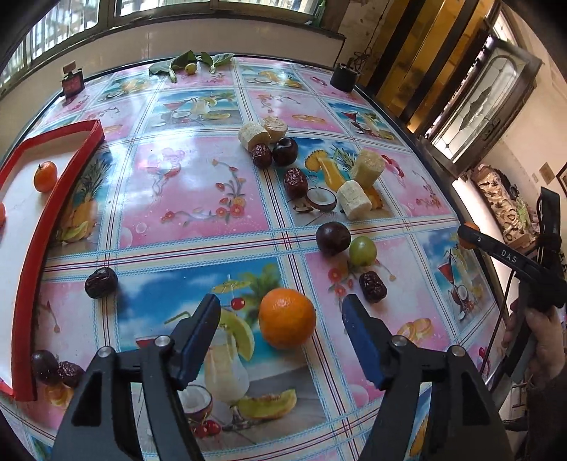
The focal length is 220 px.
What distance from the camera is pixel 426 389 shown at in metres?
0.117

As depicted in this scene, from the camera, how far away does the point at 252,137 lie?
0.187 m

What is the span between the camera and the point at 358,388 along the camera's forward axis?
0.380 feet

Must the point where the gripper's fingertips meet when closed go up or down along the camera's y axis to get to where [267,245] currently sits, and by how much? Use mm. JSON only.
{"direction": "up", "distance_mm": 30}

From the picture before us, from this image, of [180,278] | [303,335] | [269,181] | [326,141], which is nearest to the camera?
[303,335]

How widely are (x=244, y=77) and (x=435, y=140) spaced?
2213 mm

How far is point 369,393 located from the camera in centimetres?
11.4

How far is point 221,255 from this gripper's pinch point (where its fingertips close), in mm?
50

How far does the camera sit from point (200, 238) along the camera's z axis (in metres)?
0.149

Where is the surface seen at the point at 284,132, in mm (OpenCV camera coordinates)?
(3, -113, 211)

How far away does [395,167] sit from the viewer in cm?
26.5

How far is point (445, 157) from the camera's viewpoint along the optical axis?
1127mm

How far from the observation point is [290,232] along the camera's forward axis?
170 mm

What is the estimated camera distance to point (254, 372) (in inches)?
4.47

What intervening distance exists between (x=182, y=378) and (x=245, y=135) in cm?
19.9

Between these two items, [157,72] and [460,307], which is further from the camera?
[157,72]

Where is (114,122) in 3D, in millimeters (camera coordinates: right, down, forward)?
(-216, -152, 192)

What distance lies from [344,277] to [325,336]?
0.159ft

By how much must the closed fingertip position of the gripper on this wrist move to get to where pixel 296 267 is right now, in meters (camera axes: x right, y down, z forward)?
(0.011, -0.015, 0.026)

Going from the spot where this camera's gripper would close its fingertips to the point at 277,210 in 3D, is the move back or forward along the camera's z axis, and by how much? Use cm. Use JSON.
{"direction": "forward", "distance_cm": 4.7}

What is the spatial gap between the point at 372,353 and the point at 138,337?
0.428 feet

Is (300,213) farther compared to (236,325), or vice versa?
(300,213)

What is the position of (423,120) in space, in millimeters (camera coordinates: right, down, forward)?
(1037, -872, 1164)

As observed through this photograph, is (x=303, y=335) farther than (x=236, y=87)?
No

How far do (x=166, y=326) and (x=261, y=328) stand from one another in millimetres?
60

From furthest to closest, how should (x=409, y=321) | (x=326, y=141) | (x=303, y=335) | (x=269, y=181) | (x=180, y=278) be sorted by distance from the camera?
(x=326, y=141)
(x=269, y=181)
(x=409, y=321)
(x=180, y=278)
(x=303, y=335)

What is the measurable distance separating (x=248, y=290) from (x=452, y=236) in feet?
0.878
